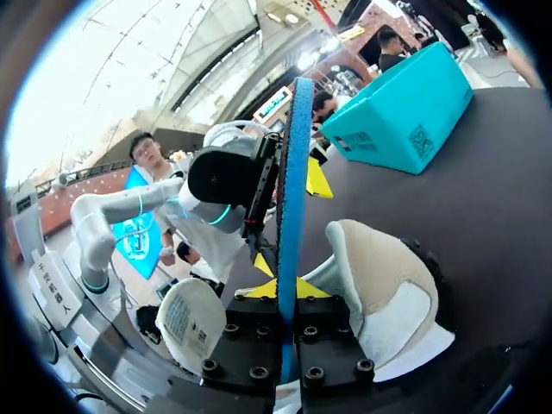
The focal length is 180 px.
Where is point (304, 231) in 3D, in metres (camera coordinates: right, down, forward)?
(0.039, 0.046, 0.435)

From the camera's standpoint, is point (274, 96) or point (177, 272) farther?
point (274, 96)

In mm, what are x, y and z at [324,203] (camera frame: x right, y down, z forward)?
(92, -21, 458)

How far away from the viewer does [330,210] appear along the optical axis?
402 millimetres

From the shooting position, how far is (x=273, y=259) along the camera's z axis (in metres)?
0.175

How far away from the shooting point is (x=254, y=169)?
0.208m

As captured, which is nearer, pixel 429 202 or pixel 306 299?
pixel 306 299

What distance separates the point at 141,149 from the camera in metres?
0.749

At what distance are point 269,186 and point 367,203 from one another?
0.186 metres

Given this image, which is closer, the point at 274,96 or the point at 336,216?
the point at 336,216

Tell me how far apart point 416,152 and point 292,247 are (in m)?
0.257

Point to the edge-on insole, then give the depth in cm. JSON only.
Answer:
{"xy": [293, 172], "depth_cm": 6.4}

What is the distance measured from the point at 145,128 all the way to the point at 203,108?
2.367 m

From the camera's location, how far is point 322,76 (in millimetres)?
4951

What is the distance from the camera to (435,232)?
0.148 m

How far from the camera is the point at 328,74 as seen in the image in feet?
15.845

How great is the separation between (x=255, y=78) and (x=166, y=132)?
3605mm

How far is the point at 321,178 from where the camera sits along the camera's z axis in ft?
0.452
